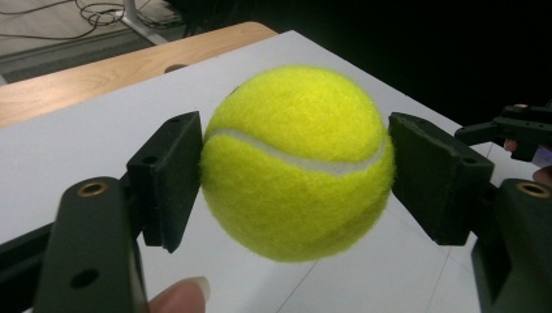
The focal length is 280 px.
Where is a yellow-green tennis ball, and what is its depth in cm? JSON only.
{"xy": [297, 166], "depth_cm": 6.5}
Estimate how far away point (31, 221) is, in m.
0.217
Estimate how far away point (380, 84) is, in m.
0.488
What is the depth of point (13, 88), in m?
0.340
